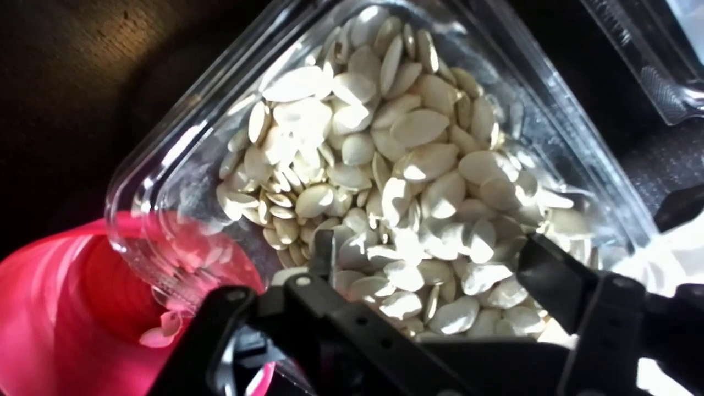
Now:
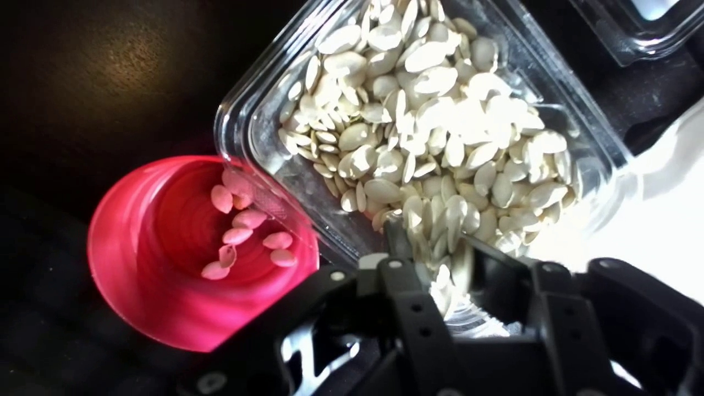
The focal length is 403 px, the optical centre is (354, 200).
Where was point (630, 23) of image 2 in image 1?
[683, 70]
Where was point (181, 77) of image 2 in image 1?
[101, 108]
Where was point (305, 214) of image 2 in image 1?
hidden
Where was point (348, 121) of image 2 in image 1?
[307, 182]
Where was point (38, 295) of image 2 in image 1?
out of view
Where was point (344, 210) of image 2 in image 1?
hidden
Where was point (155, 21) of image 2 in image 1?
[63, 36]
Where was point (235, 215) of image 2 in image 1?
hidden
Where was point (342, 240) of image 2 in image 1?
hidden
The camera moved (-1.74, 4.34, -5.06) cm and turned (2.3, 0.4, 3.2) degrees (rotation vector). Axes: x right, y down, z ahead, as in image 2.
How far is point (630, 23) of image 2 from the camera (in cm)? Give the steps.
Same point in image 1: (683, 70)
Lens distortion: small
With the camera's turn undone = (683, 70) rotated by (-2.3, -0.4, -3.2) degrees = (667, 71)
Parallax in y = 71 - 23 = 48 px
Pixels from centre = 71 - 200 = -129 px
Depth = (focal length * move down - pixels from centre * move ahead) / parallax = (403 * 4.34 - (-129) * (-5.06)) / 48 = (1749.02 - 652.74) / 48 = 1096.28 / 48 = 22.8 cm
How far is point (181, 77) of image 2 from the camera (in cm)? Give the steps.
Same point in image 1: (101, 108)
Lens distortion: small
With the camera's turn undone = (101, 108) rotated by (-2.3, -0.4, -3.2) degrees = (95, 139)
Parallax in x = 95 - 181 = -86 px
Pixels from centre = 95 - 354 = -259 px
Depth = (focal length * move right - pixels from centre * move ahead) / parallax = (403 * (-1.74) - (-259) * (-5.06)) / (-86) = (-701.22 - 1310.54) / (-86) = -2011.76 / (-86) = 23.4 cm
